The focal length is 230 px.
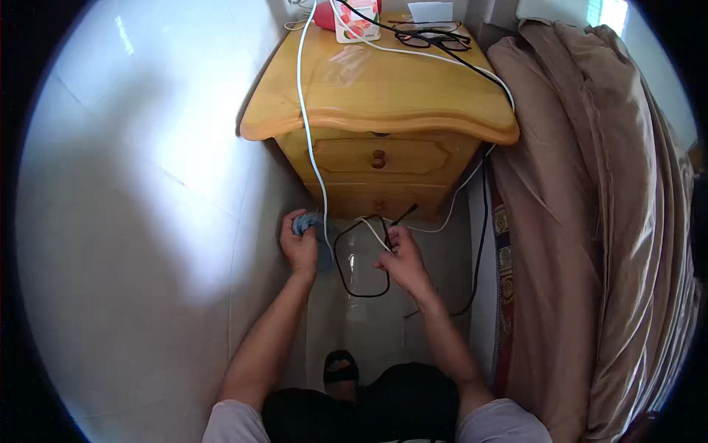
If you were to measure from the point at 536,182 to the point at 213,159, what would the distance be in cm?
42.7

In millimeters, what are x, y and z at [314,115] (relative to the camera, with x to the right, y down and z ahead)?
(-63, -138, 255)

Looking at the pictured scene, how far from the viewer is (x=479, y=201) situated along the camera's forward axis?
0.510 meters

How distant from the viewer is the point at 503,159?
0.982ft

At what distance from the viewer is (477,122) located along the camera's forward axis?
23.0 cm

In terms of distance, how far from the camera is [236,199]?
0.305 m

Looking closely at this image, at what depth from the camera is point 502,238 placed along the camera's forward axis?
328 mm

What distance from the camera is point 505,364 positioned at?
26.1 cm

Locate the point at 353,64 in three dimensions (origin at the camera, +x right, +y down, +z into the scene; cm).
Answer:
(-1.4, -21.0, 24.0)

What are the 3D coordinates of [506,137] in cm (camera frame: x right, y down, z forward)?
(18.5, -11.5, 23.6)

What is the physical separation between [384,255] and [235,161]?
0.295 m

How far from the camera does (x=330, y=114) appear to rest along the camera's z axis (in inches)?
9.84

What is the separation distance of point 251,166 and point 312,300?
0.458m

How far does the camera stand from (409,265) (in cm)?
37.1

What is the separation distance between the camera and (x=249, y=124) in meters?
0.261
